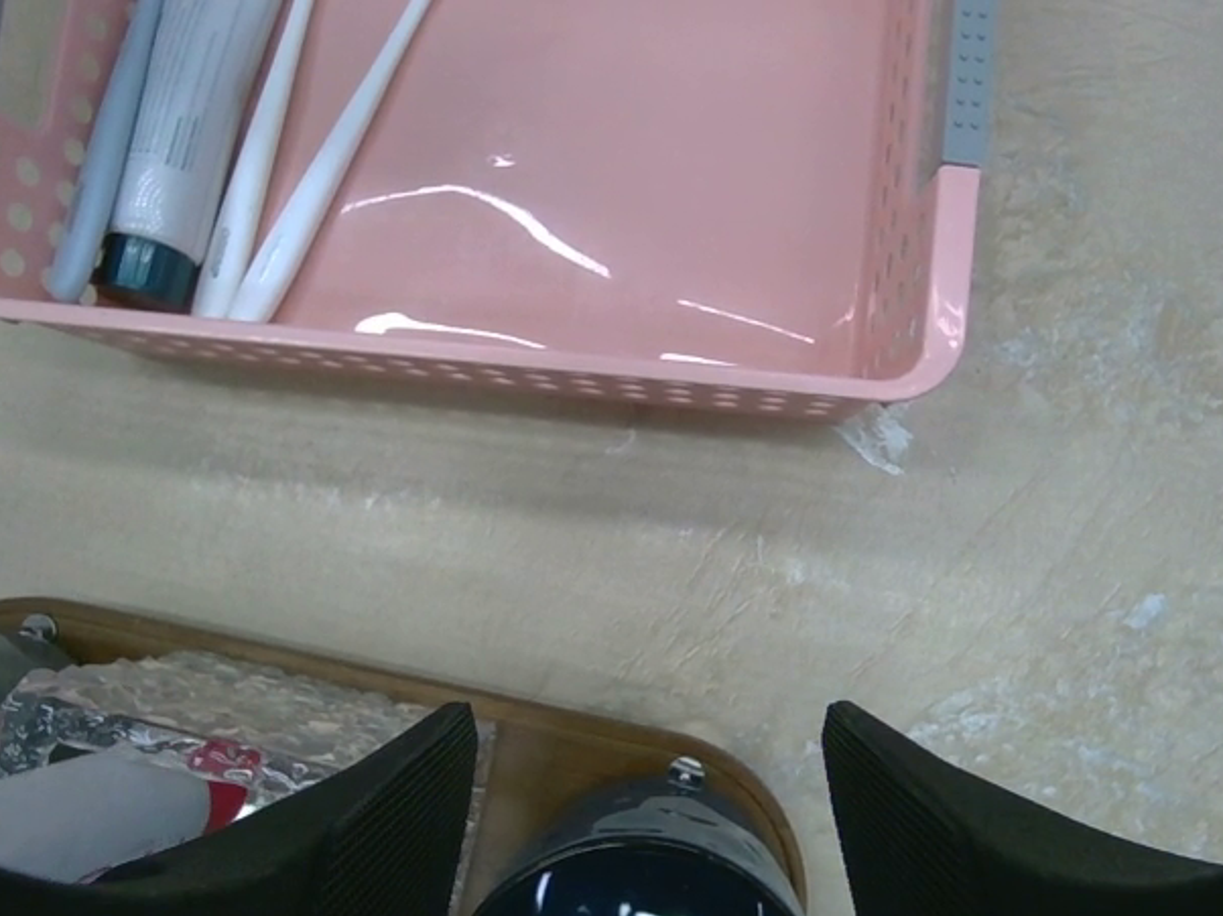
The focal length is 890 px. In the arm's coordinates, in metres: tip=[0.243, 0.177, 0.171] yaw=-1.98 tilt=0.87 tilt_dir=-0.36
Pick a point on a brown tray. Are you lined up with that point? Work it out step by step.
Brown tray: at (567, 752)
Spot straight below the gripper: (681, 664)
Offset right in the image ≈ -0.035 m
Offset up in the image ≈ -0.026 m
Image right, in the arm's axes = (cos(yaw), sin(yaw)) = (cos(-1.98), sin(-1.98)) = (-0.398, -0.917)
Image up, in the arm's axes = (-sin(yaw), cos(yaw)) = (0.917, -0.398)
Move = offset right × image right + offset up × image up = -0.035 × (-0.398, -0.917) + (-0.026) × (0.917, -0.398) = (-0.010, 0.042) m
Target = tip + move = (0.243, 0.177) + (-0.010, 0.042) = (0.233, 0.219) m
Length of the move = √((-0.010)² + 0.042²) = 0.043 m
Lined up (within 0.02 m)? 0.043 ≥ 0.02, so no
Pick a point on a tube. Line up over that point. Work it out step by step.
Tube: at (208, 51)
Spot straight below the gripper: (681, 664)
Offset right in the image ≈ -0.162 m
Offset up in the image ≈ 0.213 m
Image right, in the arm's axes = (cos(yaw), sin(yaw)) = (cos(-1.98), sin(-1.98)) = (-0.398, -0.917)
Image up, in the arm's axes = (-sin(yaw), cos(yaw)) = (0.917, -0.398)
Move = offset right × image right + offset up × image up = -0.162 × (-0.398, -0.917) + 0.213 × (0.917, -0.398) = (0.260, 0.064) m
Target = tip + move = (0.243, 0.177) + (0.260, 0.064) = (0.503, 0.241) m
Length of the move = √(0.260² + 0.064²) = 0.268 m
Already lined up (within 0.02 m)? 0.268 ≥ 0.02, so no
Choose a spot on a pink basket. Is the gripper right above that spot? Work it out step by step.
Pink basket: at (657, 212)
Spot straight below the gripper: (681, 664)
Offset right in the image ≈ -0.007 m
Offset up in the image ≈ 0.162 m
Image right, in the arm's axes = (cos(yaw), sin(yaw)) = (cos(-1.98), sin(-1.98)) = (-0.398, -0.917)
Image up, in the arm's axes = (-sin(yaw), cos(yaw)) = (0.917, -0.398)
Move = offset right × image right + offset up × image up = -0.007 × (-0.398, -0.917) + 0.162 × (0.917, -0.398) = (0.151, -0.058) m
Target = tip + move = (0.243, 0.177) + (0.151, -0.058) = (0.394, 0.119) m
Length of the move = √(0.151² + (-0.058)²) = 0.162 m
Lined up (within 0.02 m)? 0.162 ≥ 0.02, so no
